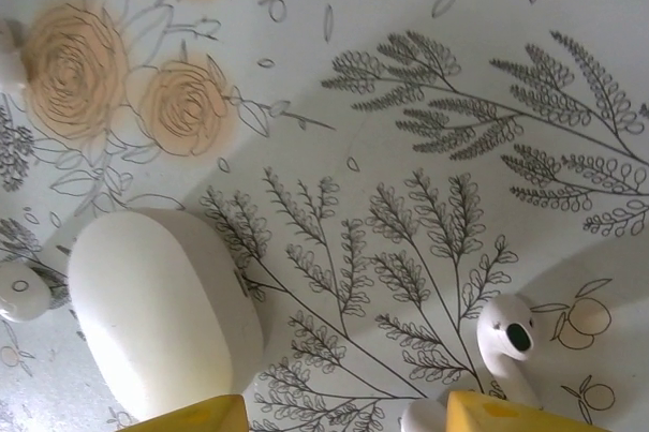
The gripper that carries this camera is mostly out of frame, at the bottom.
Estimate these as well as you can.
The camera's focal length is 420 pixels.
Input: Test item: indicate whether the white earbud at (506, 329) is located left or right of the gripper.
Output: right
Input: What's the camera's distance to the white earbud at (506, 329)? In meters, please.
Output: around 0.090 m
Input: What vertical jog, in the end effector's frame, puts the fingertips in line with the white earbud at (506, 329)? In meters, please.
Output: 0.019 m up
